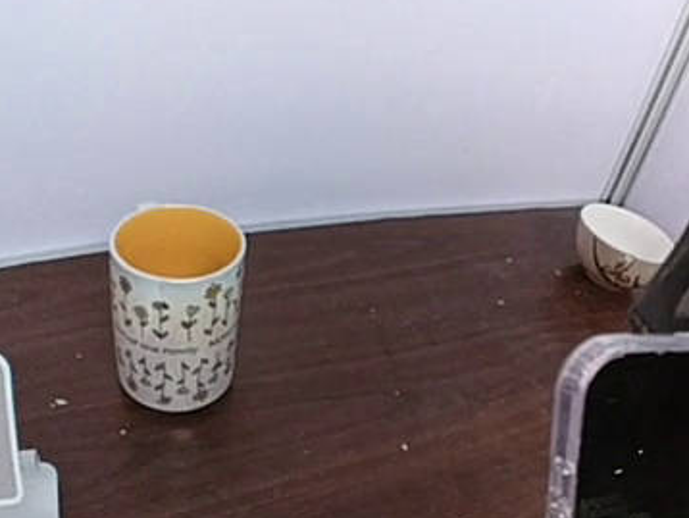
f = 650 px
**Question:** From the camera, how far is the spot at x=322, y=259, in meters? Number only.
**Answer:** 0.632

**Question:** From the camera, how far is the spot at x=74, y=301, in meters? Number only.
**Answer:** 0.518

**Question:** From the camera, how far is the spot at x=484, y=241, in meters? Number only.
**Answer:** 0.720

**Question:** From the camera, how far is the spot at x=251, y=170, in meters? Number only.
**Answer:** 0.647

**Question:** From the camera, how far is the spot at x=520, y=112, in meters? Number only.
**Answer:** 0.759

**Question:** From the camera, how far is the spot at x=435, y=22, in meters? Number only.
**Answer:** 0.638

